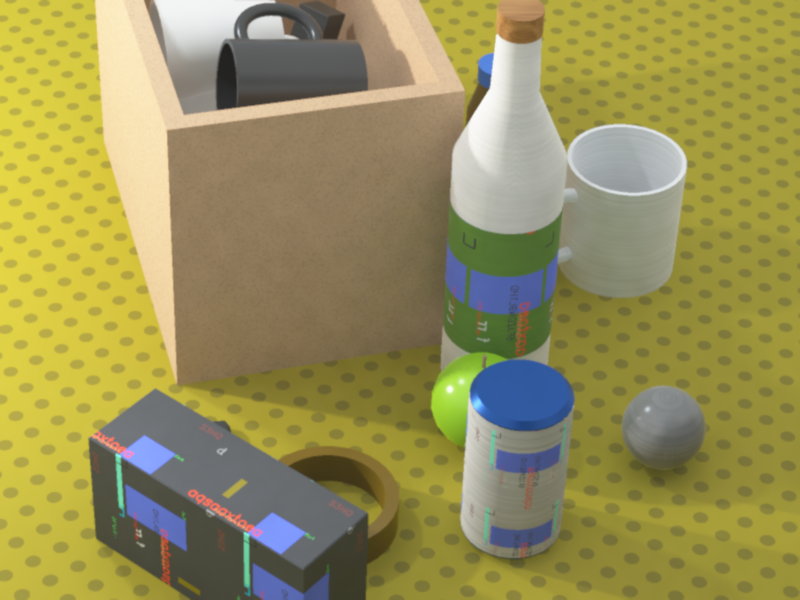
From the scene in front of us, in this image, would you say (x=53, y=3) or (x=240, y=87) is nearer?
(x=240, y=87)

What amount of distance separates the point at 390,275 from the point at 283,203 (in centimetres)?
10.8

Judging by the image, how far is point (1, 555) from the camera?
1478 mm

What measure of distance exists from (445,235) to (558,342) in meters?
0.132

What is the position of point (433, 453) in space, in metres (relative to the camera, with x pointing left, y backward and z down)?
(-0.023, -1.564, 0.105)

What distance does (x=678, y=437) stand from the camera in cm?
152.2

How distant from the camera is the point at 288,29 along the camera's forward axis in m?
1.793

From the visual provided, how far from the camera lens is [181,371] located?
1.602 metres

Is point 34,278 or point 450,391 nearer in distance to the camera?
point 450,391

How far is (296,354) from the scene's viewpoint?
1.621 m

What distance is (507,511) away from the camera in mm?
1457

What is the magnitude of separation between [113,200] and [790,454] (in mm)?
558

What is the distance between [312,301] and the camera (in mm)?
1594

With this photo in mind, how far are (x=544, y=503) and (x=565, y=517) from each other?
0.066 m

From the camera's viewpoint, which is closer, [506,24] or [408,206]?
[506,24]

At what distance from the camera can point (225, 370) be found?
5.290ft

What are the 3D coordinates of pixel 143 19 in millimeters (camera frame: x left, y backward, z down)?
(175, -1566, -192)

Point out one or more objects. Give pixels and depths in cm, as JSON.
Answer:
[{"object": "can", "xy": [516, 458], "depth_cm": 142.7}, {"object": "bottle", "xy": [506, 206], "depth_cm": 149.5}]
